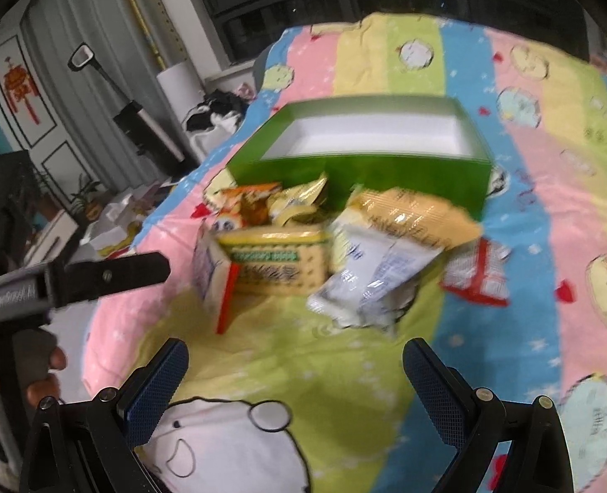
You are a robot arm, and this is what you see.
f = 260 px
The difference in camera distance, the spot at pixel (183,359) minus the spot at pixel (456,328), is -5.9 cm.
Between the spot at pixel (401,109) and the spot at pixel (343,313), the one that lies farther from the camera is the spot at pixel (401,109).
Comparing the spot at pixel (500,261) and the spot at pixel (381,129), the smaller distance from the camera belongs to the spot at pixel (500,261).
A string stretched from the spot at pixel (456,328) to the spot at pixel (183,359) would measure 17.1 cm.
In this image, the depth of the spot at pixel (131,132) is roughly 96.3 cm.
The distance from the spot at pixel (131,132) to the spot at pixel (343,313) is 132.3 cm.
